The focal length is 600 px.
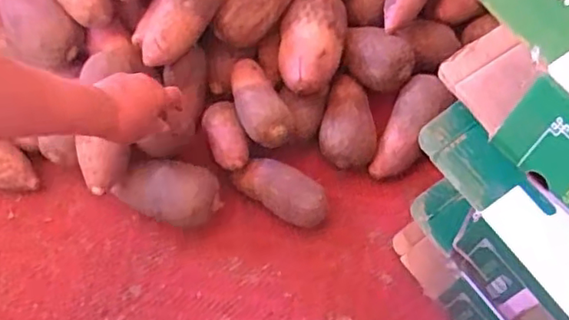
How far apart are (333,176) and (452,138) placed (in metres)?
0.29

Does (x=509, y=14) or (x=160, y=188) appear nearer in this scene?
(x=509, y=14)

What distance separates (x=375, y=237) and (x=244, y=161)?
19.3 cm

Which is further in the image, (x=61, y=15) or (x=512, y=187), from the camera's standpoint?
(x=61, y=15)

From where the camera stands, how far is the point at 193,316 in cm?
72.5

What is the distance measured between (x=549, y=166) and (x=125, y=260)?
20.75 inches

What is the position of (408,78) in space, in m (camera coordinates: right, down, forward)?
(0.164, -0.107, 0.794)

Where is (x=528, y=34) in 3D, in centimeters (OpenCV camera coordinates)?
(15.9, -8.2, 39.2)

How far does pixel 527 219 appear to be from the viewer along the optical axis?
488mm

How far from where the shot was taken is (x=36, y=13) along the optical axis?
74.7 cm

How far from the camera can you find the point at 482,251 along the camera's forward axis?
20.25 inches

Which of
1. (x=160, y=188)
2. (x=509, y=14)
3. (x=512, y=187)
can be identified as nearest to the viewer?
(x=509, y=14)

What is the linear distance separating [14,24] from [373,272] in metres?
0.54

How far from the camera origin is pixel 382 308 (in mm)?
726

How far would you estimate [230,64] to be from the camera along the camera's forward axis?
31.58 inches

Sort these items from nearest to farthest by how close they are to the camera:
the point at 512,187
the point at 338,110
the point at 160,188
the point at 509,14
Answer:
the point at 509,14 → the point at 512,187 → the point at 160,188 → the point at 338,110

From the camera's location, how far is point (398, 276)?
74.4cm

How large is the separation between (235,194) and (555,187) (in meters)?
0.45

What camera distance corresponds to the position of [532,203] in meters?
0.49

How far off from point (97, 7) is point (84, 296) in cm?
35.6

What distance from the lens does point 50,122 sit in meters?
0.47

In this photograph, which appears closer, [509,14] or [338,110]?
[509,14]

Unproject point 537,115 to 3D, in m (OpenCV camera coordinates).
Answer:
(0.165, -0.029, 0.391)
